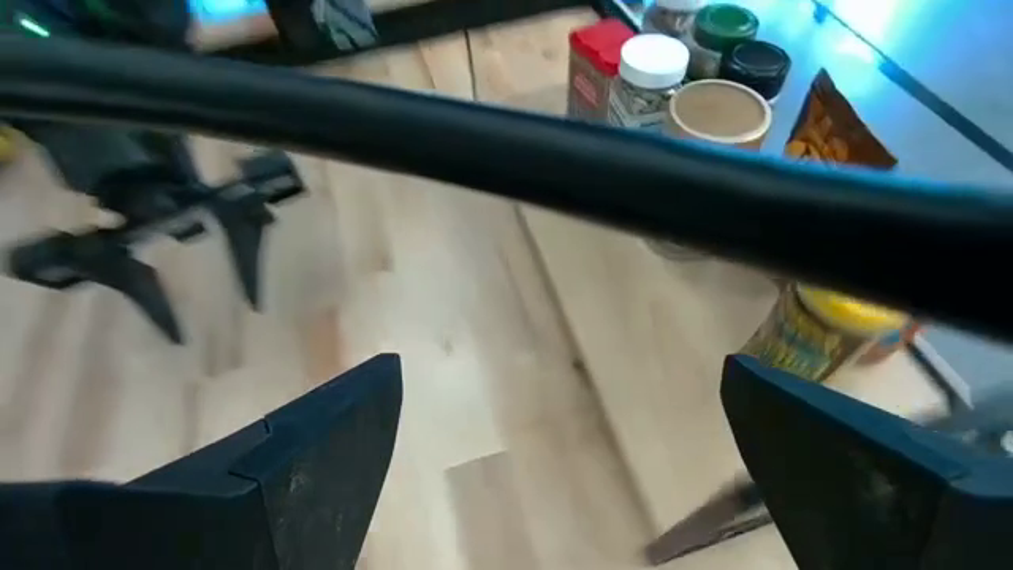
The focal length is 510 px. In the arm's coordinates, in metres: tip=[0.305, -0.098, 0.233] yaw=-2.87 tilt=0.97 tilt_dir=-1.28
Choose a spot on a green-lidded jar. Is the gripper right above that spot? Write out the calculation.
Green-lidded jar: pixel (725, 24)
Spot straight below the gripper: (542, 548)
Error right in the image ≈ 0.129 m
Error up in the image ≈ 0.296 m
Image right, in the arm's axes = (cos(yaw), sin(yaw)) = (cos(-2.87), sin(-2.87)) = (-0.963, -0.268)
Image up, in the arm's axes = (-sin(yaw), cos(yaw)) = (0.268, -0.963)
Move = error right * image right + error up * image up = 0.129 * (-0.963, -0.268) + 0.296 * (0.268, -0.963) = (-0.045, -0.320) m
Target = tip + move = (0.305, -0.098) + (-0.045, -0.320) = (0.260, -0.418) m
Length of the move = sqrt((-0.045)^2 + (-0.320)^2) = 0.323 m
Lined up (within 0.02 m)? 0.323 >= 0.02, so no
